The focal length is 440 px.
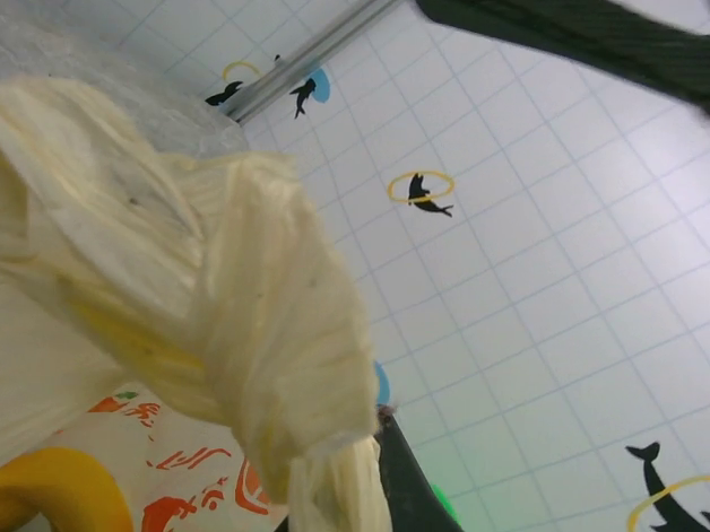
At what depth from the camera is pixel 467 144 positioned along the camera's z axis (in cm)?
68.2

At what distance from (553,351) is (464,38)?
505mm

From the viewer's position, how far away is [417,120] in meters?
0.72

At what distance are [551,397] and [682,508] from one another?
0.18 meters

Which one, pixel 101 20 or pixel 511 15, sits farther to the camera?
pixel 101 20

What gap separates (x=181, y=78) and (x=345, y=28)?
299mm

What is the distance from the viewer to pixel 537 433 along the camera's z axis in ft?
1.90

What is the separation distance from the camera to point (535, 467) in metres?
0.57

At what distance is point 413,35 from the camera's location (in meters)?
0.75

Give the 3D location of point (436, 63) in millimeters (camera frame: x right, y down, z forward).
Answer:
(134, -332, 724)

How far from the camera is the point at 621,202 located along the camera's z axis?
58.1cm

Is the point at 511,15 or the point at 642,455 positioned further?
the point at 642,455

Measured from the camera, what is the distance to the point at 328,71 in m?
0.81

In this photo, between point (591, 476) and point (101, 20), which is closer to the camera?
point (591, 476)

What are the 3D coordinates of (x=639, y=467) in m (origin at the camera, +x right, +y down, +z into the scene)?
(0.344, 0.244, 0.527)

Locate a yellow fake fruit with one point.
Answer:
[42, 494]

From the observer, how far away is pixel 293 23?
753 mm

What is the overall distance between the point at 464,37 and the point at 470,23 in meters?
0.71
